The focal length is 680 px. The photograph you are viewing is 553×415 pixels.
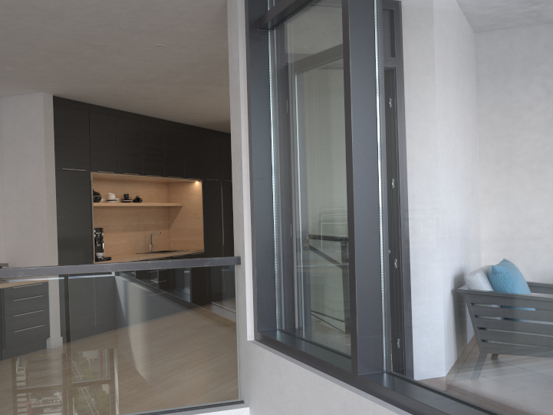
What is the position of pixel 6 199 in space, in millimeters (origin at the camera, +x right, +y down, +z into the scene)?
(-2932, -91, 7355)

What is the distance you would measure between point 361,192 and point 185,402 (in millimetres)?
1882

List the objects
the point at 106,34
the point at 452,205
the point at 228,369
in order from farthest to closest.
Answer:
the point at 106,34 → the point at 228,369 → the point at 452,205

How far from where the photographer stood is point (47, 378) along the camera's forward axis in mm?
3719

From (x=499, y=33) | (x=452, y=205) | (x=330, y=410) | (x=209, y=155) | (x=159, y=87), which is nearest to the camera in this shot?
(x=499, y=33)

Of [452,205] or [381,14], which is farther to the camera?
[381,14]

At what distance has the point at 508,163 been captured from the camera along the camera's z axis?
218 cm

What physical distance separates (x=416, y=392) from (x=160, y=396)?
188cm

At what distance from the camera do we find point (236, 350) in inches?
163

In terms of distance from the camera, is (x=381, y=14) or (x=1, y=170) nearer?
(x=381, y=14)

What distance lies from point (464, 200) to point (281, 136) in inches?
66.8

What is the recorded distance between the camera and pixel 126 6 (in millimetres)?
4353

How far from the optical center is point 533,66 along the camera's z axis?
2075 mm

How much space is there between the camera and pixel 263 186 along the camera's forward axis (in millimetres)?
4044

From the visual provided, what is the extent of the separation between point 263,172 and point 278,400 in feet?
4.32

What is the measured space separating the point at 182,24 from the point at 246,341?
2262mm

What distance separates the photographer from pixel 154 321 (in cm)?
395

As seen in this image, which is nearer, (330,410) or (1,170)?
(330,410)

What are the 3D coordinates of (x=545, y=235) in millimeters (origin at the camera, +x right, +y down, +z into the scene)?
(803, 83, 2039)

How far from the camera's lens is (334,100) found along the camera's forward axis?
330 centimetres

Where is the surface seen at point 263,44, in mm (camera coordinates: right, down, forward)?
(-78, -970, 4065)

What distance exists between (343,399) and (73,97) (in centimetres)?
566

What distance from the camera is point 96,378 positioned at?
3.82m
